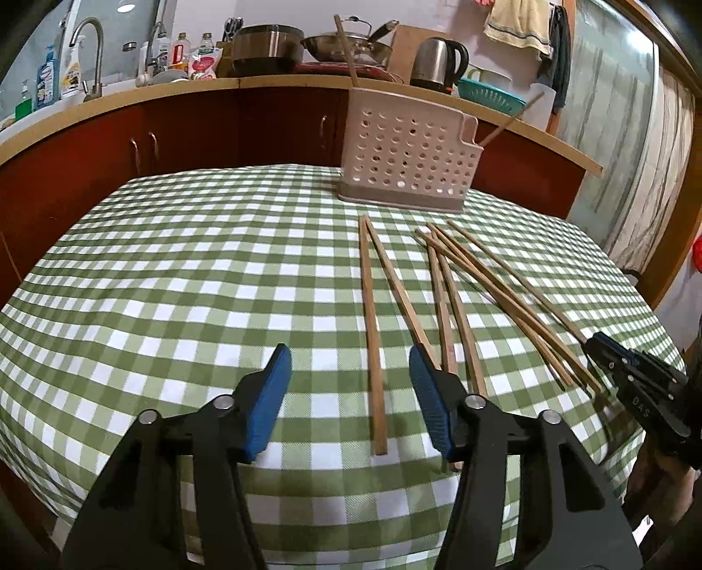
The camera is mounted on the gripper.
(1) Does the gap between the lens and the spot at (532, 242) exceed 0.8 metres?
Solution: nope
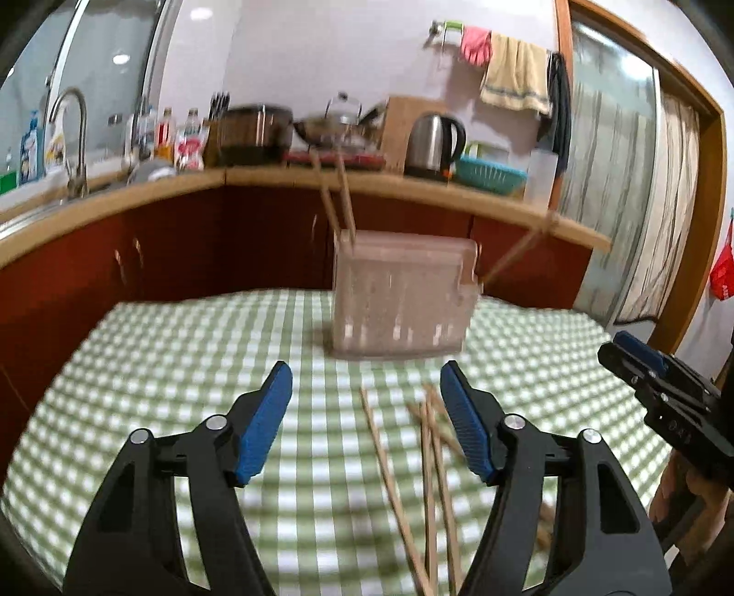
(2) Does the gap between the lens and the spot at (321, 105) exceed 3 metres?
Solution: nope
